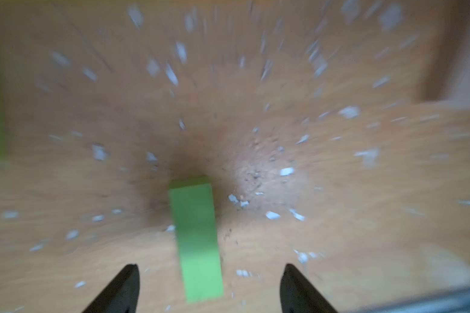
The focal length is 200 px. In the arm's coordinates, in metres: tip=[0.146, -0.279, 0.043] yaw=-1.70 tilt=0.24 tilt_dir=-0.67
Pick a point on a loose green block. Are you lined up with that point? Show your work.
Loose green block: at (196, 239)
Going straight down, the gripper lands at: (200, 241)
Offset right in the picture ≈ -0.002 m
Offset up in the picture ≈ 0.001 m
Picture right, in the arm's axes = (cos(yaw), sin(yaw)) = (cos(-1.70), sin(-1.70)) = (-0.129, -0.992)
Picture up, in the arm's axes = (-sin(yaw), cos(yaw)) = (0.992, -0.129)
Move = offset right · picture right + offset up · picture up = -0.002 · (-0.129, -0.992) + 0.001 · (0.992, -0.129) = (0.001, 0.002) m
New position = tip + move = (0.146, -0.279) + (0.001, 0.002) = (0.147, -0.277) m
Length of the move = √(0.001² + 0.002²) = 0.002 m
Lined up (within 0.02 m)? 0.002 < 0.02, so yes
